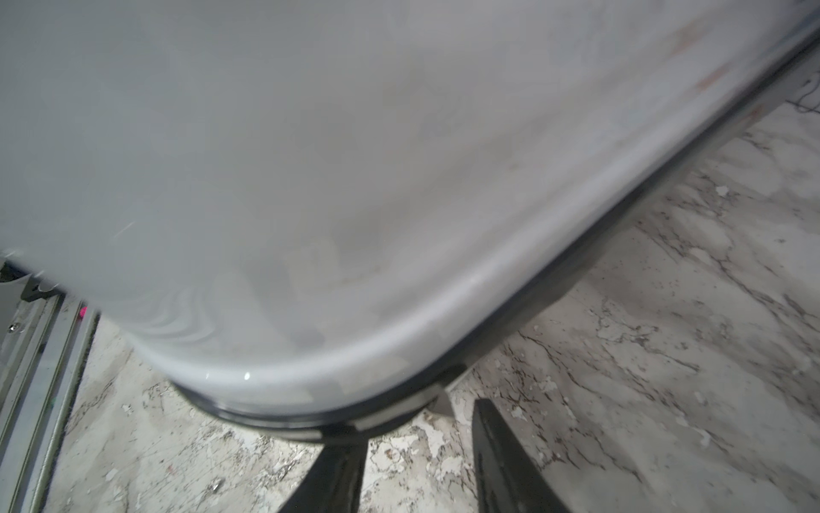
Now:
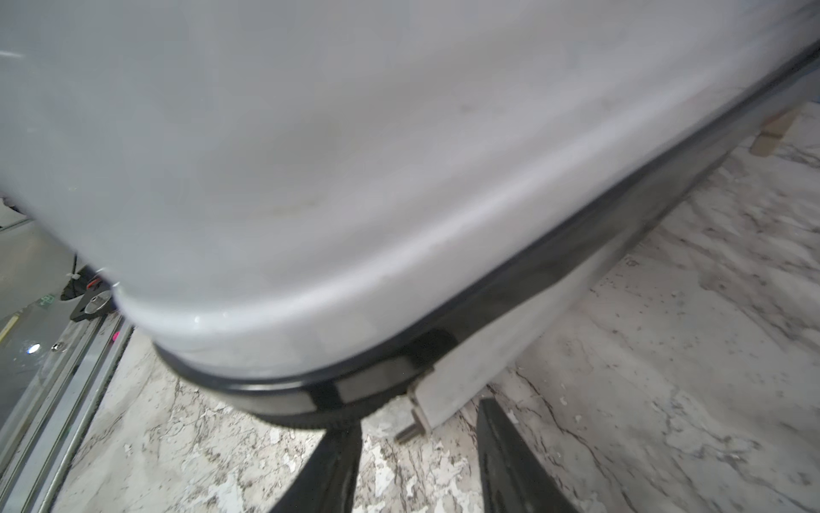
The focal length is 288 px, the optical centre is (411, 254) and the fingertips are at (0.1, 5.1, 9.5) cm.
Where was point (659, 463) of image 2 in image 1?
[593, 350]
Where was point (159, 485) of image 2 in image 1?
[170, 432]
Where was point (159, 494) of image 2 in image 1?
[172, 439]
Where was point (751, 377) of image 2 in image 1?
[655, 284]
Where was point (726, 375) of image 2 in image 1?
[639, 285]
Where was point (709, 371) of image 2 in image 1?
[628, 283]
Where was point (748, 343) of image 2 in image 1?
[654, 261]
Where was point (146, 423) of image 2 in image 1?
[142, 384]
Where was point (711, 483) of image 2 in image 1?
[626, 357]
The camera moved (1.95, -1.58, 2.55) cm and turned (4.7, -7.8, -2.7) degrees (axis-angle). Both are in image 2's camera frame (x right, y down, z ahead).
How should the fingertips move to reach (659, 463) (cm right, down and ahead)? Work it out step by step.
In image 1: (593, 350)
Lens distortion: small
Without the rotation = (593, 350) rotated by (-4.7, 7.8, 2.7) degrees = (655, 400)
Parallax in y = 400 - 463 = -63 px
Pixels from centre = 400 - 254 = 146 px
Depth = (focal length · move down - pixels from centre · move ahead) / parallax = (288 · (-1.58) - 146 · 2.55) / (-63) = (-455.04 - 372.3) / (-63) = -827.34 / (-63) = 13.1 cm
Right of the camera ≈ 11.4 cm
Down from the camera ≈ 8.9 cm
From the fingertips = (right, down, depth) - fingertips = (11.4, 8.9, 13.1) - (0.1, 5.1, 9.5) = (11.3, 3.8, 3.6) cm
Between the fingers? no
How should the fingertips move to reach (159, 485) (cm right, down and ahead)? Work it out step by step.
In image 1: (170, 432)
Lens distortion: small
Without the rotation = (170, 432) rotated by (-4.7, 7.8, 2.7) degrees = (212, 436)
Parallax in x = 212 - 159 = 53 px
Pixels from centre = 212 - 411 = -199 px
Depth = (focal length · move right - pixels from centre · move ahead) / parallax = (288 · 1.95 - (-199) · 2.55) / 53 = (561.6 - (-507.45)) / 53 = 1069.05 / 53 = 20.2 cm
Right of the camera ≈ -17.8 cm
Down from the camera ≈ 15.1 cm
From the fingertips = (right, down, depth) - fingertips = (-17.8, 15.1, 20.2) - (0.1, 5.1, 9.5) = (-17.9, 10.0, 10.7) cm
Between the fingers? no
